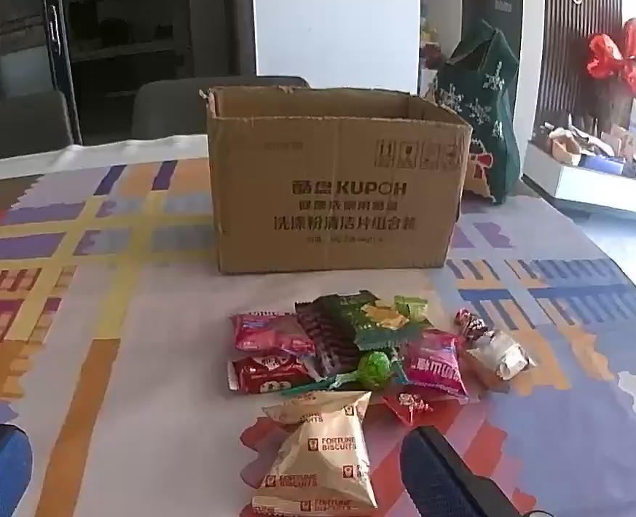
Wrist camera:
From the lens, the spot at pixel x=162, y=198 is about 56.5 centimeters away.
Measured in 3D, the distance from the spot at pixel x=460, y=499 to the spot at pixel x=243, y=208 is 32.8 centimeters.
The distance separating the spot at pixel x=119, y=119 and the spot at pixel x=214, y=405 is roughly 353.5 centimeters.
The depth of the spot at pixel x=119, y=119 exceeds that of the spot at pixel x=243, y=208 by 286.1 centimeters.
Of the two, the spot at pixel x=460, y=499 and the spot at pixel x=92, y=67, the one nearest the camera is the spot at pixel x=460, y=499.
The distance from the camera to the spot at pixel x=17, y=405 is 25.4 centimeters.
